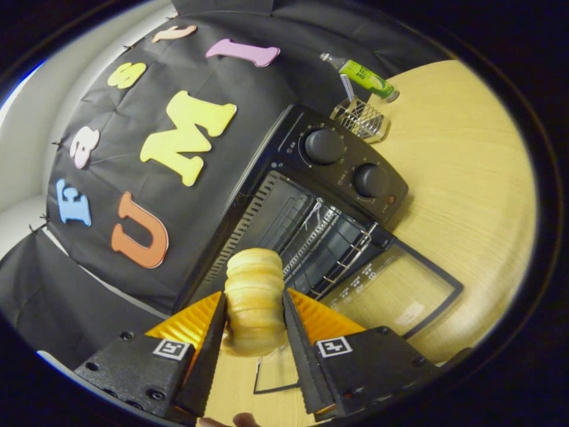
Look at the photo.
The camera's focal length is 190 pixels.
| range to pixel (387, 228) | 232 mm |
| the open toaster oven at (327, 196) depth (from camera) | 180 mm |
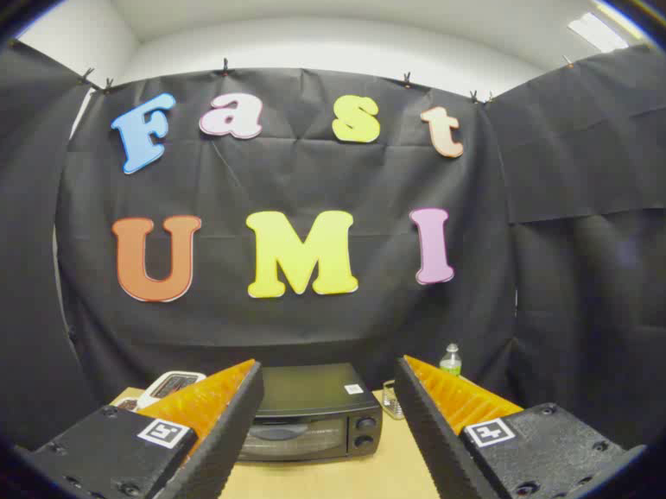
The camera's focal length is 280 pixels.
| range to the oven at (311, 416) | 391 mm |
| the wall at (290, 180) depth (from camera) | 946 mm |
